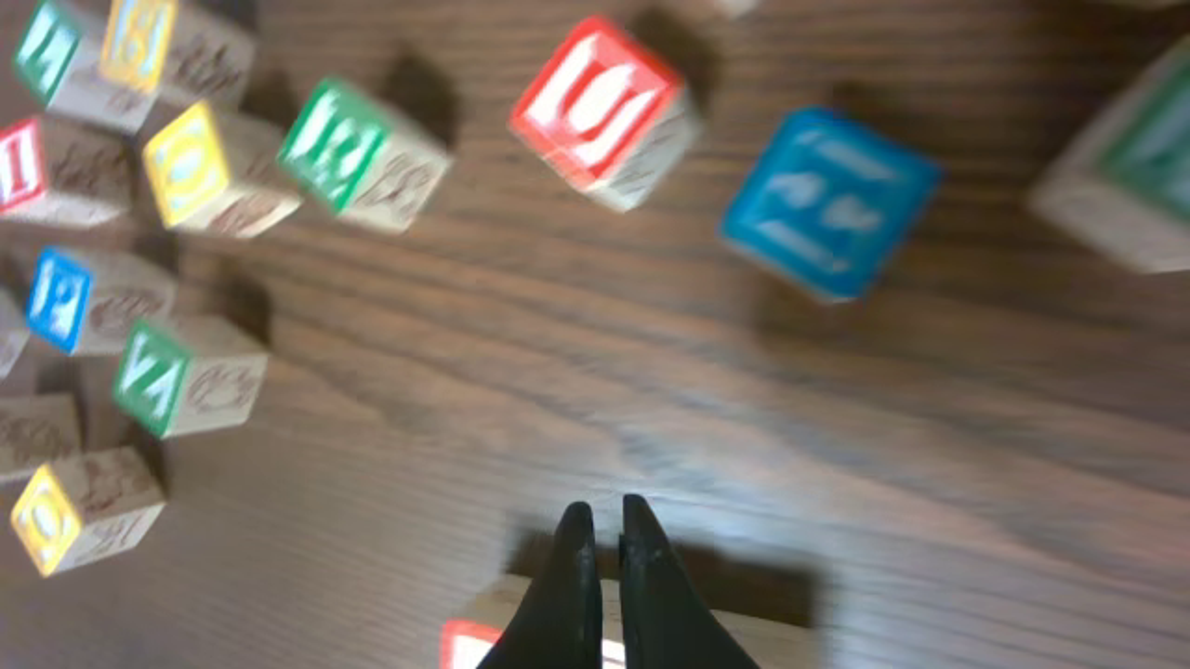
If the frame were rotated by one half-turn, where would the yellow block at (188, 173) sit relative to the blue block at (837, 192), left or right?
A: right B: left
A
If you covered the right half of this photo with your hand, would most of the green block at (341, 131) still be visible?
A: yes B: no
A
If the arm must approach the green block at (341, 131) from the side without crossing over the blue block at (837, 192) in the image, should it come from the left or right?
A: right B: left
B
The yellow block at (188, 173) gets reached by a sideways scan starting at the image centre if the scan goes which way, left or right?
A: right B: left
B
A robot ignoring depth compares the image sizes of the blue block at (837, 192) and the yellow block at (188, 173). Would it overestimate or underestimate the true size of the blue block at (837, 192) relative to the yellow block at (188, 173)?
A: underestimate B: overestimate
B
